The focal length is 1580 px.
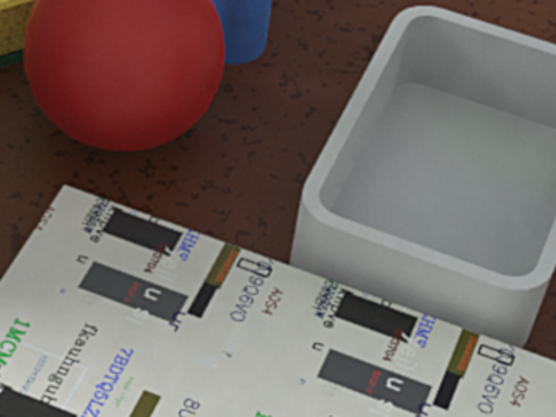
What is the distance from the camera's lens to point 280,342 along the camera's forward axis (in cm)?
56.8

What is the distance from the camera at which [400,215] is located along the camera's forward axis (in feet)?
2.091

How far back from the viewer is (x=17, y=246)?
23.94 inches

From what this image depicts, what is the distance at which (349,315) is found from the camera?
57.9cm

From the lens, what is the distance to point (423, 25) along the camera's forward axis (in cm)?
66.7

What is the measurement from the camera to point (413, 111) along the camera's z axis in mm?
679

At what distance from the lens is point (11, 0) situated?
652mm

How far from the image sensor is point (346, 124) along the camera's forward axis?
2.018 ft

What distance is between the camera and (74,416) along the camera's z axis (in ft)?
1.757
